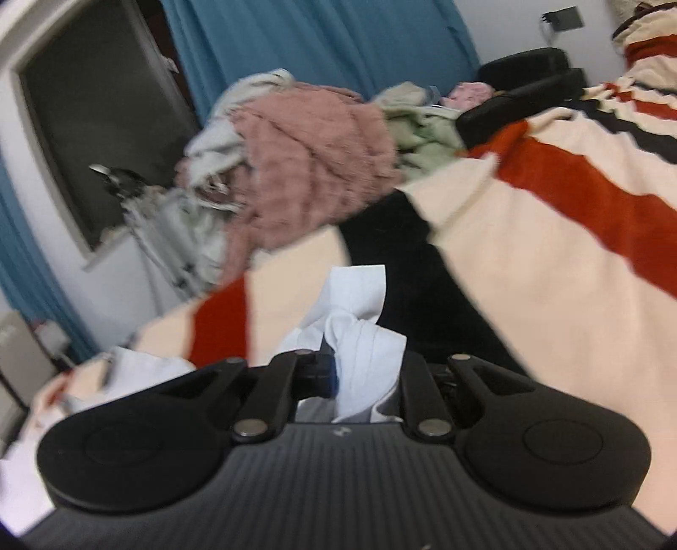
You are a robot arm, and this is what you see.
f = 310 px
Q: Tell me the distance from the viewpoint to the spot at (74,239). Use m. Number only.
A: 1.244
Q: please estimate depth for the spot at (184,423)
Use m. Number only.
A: 0.052
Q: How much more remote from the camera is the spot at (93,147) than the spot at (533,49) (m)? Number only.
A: 0.237
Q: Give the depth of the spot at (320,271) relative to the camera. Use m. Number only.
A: 0.315
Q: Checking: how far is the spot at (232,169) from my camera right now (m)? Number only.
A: 0.899
